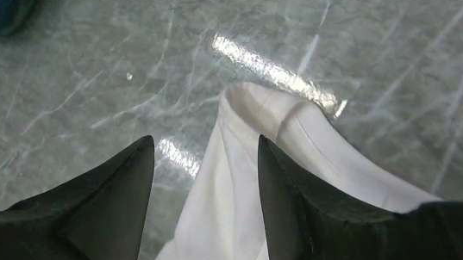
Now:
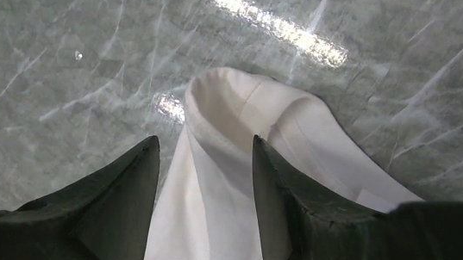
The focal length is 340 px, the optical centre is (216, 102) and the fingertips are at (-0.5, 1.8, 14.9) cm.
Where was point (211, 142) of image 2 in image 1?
[237, 133]
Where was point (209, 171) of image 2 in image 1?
[238, 155]
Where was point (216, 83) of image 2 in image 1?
[241, 92]
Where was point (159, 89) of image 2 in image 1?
[195, 101]
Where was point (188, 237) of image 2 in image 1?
[216, 212]
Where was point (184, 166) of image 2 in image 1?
[215, 153]
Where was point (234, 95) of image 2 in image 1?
[254, 101]
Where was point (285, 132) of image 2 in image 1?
[290, 127]
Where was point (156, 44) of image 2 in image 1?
[193, 67]
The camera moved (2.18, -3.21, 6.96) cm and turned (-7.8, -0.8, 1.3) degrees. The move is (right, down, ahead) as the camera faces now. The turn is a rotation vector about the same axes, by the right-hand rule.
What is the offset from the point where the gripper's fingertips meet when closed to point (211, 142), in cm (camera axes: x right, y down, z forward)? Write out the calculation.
Same point in image 1: (237, 133)
Lens distortion: small
With the camera's turn undone = (237, 133) rotated by (7.8, 0.8, -1.3) degrees = (242, 86)
Disparity in y = 86 − 142 = -56 px
Pixels from centre = 86 − 102 = -16 px
Depth = (focal length × move down − pixels from centre × move ahead) ÷ disparity = (340 × (-3.21) − (-16) × 6.96) ÷ (-56) = (-1091.4 − (-111.36)) ÷ (-56) = -980.04 ÷ (-56) = 17.5 cm
Right of the camera = (x − centre x) × depth ÷ focal length = (211 − 216) × 17.5 ÷ 340 = -0.3 cm
Down from the camera = (y − centre y) × depth ÷ focal length = (142 − 102) × 17.5 ÷ 340 = 2.1 cm
Offset = (right, down, depth) − fingertips = (-0.3, 2.1, 17.5) − (-0.5, 1.8, 14.9) = (0.2, 0.3, 2.6) cm
Would closing now pinch that exact spot? no
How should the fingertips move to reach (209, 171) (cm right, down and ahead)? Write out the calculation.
Same point in image 1: (238, 155)
Lens distortion: small
With the camera's turn undone = (238, 155) rotated by (7.8, 0.8, -1.3) degrees = (243, 108)
Disparity in y = 108 − 171 = -63 px
Pixels from centre = 108 − 102 = 6 px
Depth = (focal length × move down − pixels from centre × move ahead) ÷ disparity = (340 × (-3.21) − 6 × 6.96) ÷ (-63) = (-1091.4 − 41.76) ÷ (-63) = -1133.16 ÷ (-63) = 18.0 cm
Right of the camera = (x − centre x) × depth ÷ focal length = (209 − 216) × 18.0 ÷ 340 = -0.4 cm
Down from the camera = (y − centre y) × depth ÷ focal length = (171 − 102) × 18.0 ÷ 340 = 3.7 cm
Offset = (right, down, depth) − fingertips = (-0.4, 3.7, 18.0) − (-0.5, 1.8, 14.9) = (0.1, 1.9, 3.1) cm
Would closing now pinch that exact spot? no
